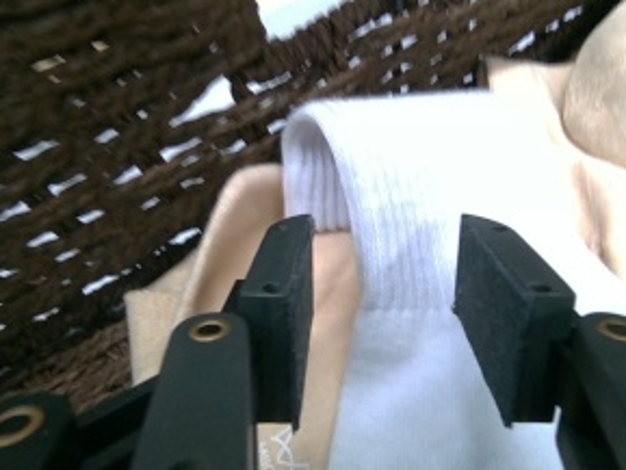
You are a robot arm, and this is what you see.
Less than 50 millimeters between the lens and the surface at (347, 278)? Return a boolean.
False
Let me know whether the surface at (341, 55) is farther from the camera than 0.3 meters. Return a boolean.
False
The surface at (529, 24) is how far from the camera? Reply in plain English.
From the lens, the surface at (529, 24) is about 15.9 centimeters away.
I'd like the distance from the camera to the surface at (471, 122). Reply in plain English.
The surface at (471, 122) appears at a camera distance of 13.1 centimeters.
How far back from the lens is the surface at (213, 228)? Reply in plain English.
The camera sees the surface at (213, 228) at a depth of 11.9 centimeters.
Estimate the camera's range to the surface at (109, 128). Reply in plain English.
The surface at (109, 128) sits 11.5 centimeters from the camera.
